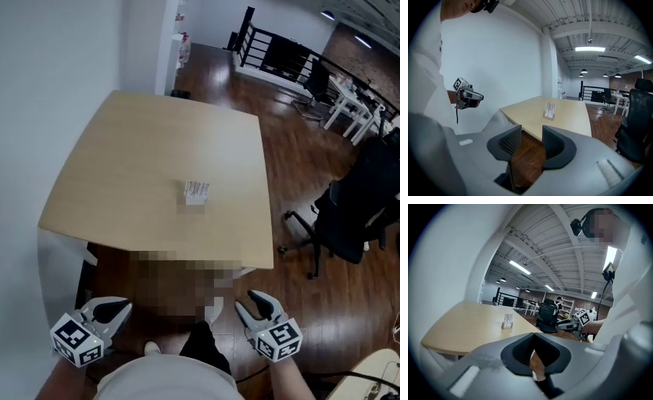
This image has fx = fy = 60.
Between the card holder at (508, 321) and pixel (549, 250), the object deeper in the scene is pixel (549, 250).
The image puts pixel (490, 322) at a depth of 1.6 ft.
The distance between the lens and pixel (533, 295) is 15.4 ft.
